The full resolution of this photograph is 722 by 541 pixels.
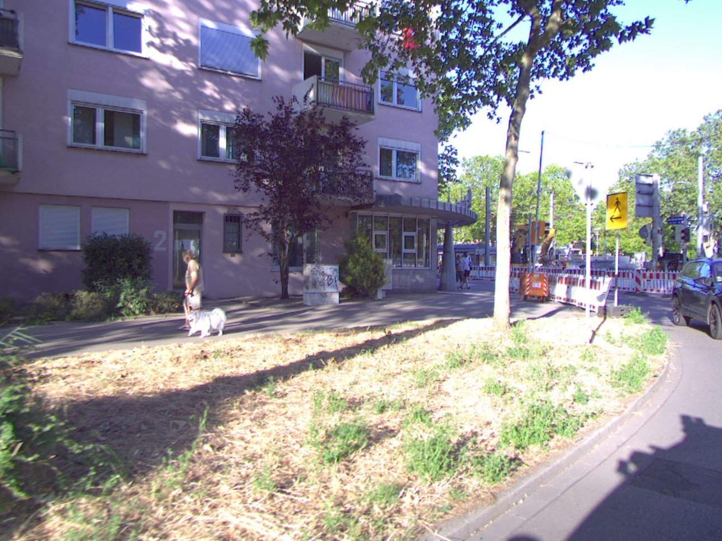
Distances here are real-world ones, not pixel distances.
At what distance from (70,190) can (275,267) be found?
22.2ft

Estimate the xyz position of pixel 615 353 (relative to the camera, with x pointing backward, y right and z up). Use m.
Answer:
(-8.25, 3.57, -1.12)

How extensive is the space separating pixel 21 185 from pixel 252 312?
7111 millimetres

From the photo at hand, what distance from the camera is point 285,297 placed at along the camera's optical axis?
54.3ft

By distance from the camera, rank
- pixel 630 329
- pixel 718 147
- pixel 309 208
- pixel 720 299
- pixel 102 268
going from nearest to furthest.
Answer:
pixel 630 329
pixel 720 299
pixel 102 268
pixel 309 208
pixel 718 147

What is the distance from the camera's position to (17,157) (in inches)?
499

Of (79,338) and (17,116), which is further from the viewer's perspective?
(17,116)

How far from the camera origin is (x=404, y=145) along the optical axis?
71.4 ft

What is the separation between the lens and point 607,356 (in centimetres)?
830

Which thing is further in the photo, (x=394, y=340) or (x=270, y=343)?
(x=394, y=340)

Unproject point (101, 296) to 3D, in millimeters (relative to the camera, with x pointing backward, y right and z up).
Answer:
(-11794, -5699, -546)

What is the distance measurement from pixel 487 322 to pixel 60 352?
7984 mm

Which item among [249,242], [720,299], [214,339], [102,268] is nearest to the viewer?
[214,339]

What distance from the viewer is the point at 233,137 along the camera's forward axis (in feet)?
59.0

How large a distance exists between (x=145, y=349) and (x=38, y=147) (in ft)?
30.8

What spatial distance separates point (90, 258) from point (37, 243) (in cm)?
203

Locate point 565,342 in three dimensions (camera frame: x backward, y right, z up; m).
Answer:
(-9.07, 3.18, -1.09)

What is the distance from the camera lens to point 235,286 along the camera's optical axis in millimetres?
17785

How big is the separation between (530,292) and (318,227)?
12.2m

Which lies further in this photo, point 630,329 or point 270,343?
point 630,329

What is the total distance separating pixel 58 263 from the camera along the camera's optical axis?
48.1 ft

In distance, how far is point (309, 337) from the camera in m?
9.18

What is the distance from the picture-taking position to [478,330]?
1044 cm
